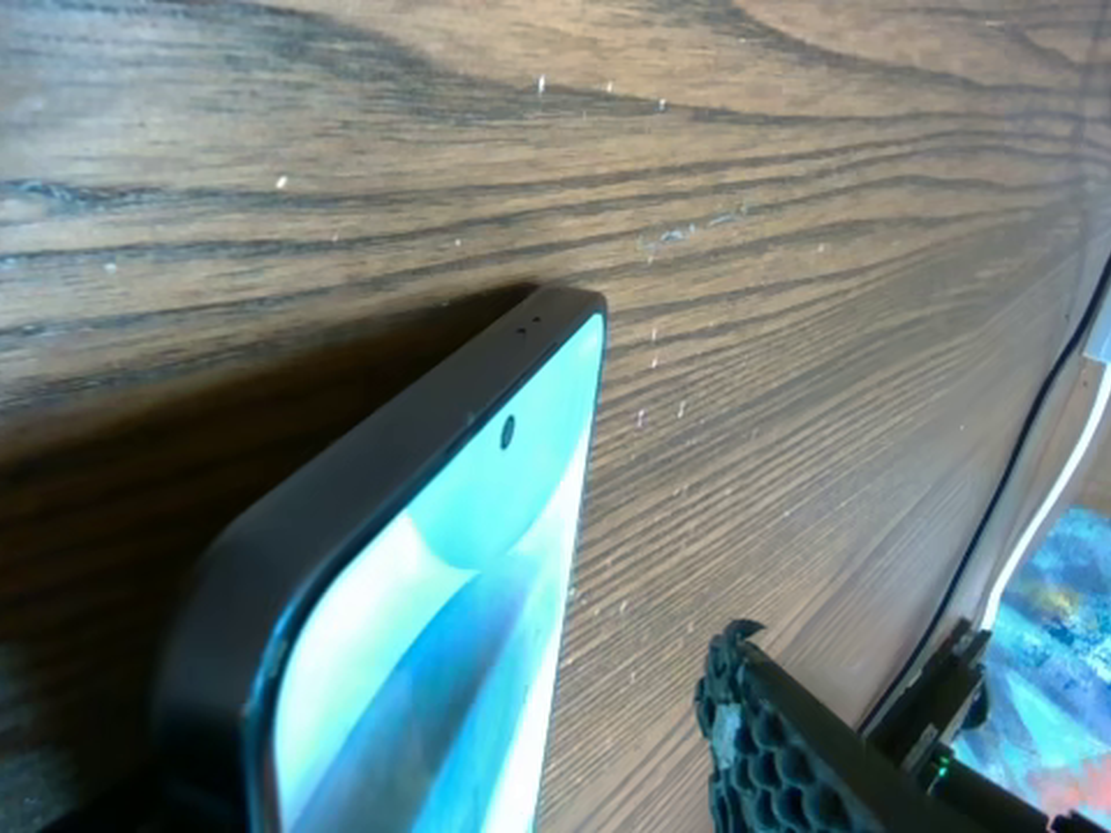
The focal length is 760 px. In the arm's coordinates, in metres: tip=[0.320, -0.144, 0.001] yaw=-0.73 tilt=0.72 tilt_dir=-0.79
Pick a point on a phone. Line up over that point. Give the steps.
Phone: at (359, 672)
Going straight down, the gripper lands at: (480, 683)
Error right in the image: about -0.025 m
Error up in the image: about 0.030 m
Image right, in the arm's axes = (cos(yaw), sin(yaw)) = (cos(-0.73), sin(-0.73)) = (0.745, -0.667)
Image up, in the arm's axes = (-sin(yaw), cos(yaw)) = (0.667, 0.745)
Move = error right * image right + error up * image up = -0.025 * (0.745, -0.667) + 0.030 * (0.667, 0.745) = (0.001, 0.039) m
New position = tip + move = (0.320, -0.144) + (0.001, 0.039) = (0.321, -0.105) m
Distance to move = sqrt(0.001^2 + 0.039^2) = 0.039 m
Already lined up (within 0.02 m)? 0.039 >= 0.02, so no
